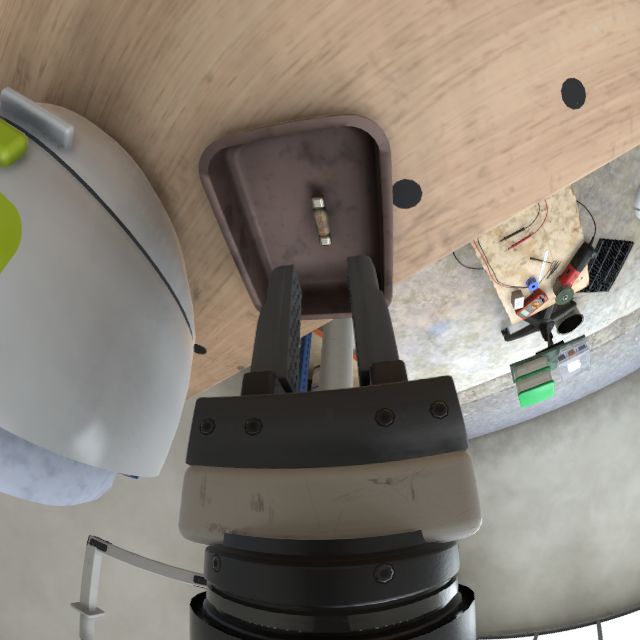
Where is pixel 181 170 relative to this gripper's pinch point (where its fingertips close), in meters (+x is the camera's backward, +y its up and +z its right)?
(-0.012, 0.065, -0.080)

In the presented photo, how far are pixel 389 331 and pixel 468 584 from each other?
398.4 centimetres

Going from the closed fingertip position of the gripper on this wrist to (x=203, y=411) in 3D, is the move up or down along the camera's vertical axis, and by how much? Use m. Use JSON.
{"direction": "down", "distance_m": 0.044}

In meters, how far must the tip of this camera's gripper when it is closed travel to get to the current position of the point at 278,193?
0.06

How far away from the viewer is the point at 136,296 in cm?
9.8

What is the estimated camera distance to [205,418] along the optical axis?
0.07 meters

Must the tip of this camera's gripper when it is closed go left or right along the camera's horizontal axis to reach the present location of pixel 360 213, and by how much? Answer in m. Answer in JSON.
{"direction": "right", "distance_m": 0.022}

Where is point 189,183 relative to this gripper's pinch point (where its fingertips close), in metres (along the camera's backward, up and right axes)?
(-0.019, 0.059, -0.077)

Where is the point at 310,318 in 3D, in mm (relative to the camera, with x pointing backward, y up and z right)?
(-191, 1, -6)

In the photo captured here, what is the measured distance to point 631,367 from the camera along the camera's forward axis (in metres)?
1.88

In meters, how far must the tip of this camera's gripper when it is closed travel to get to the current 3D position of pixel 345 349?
0.69

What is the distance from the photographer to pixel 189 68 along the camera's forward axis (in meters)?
0.10

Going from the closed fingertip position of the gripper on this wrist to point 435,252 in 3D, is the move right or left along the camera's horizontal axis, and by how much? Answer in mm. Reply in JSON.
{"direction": "right", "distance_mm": 73}

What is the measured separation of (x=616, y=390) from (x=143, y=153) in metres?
4.01

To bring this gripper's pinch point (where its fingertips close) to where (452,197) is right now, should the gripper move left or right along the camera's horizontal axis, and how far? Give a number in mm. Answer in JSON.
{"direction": "right", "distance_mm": 73}

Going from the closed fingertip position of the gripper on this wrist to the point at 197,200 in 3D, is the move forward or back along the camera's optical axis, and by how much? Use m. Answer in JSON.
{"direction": "forward", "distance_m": 0.028}

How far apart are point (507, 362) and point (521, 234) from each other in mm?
1325

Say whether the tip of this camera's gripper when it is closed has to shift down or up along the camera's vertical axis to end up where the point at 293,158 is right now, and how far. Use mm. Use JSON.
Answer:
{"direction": "up", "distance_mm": 62}

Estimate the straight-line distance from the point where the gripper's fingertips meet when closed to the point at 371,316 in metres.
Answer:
0.04

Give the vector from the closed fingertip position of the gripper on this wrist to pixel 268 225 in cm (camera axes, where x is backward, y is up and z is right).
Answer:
(-3.9, 3.6, -3.2)
